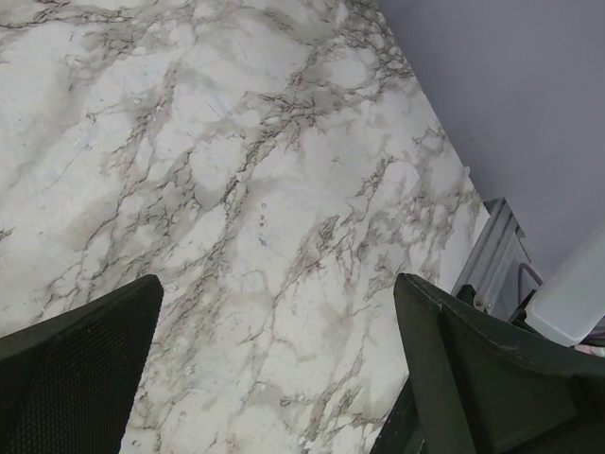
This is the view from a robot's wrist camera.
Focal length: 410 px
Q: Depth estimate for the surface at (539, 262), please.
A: About 0.766 m.
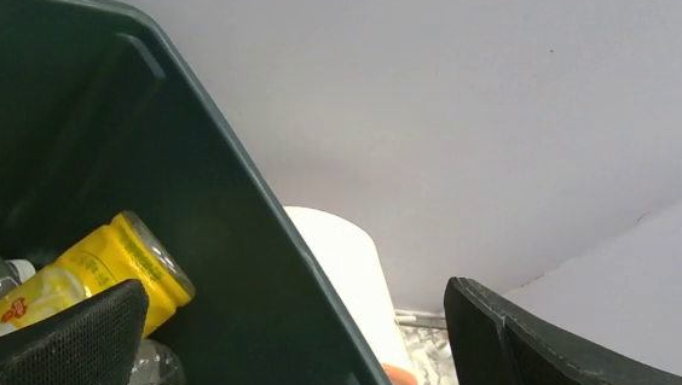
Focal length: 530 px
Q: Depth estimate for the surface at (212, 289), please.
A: About 0.330 m.
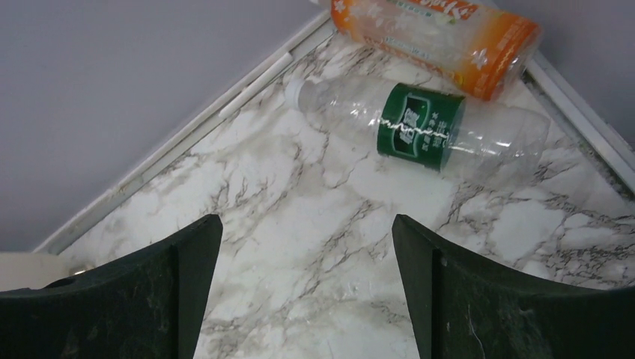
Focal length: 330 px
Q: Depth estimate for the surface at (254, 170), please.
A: About 0.384 m.
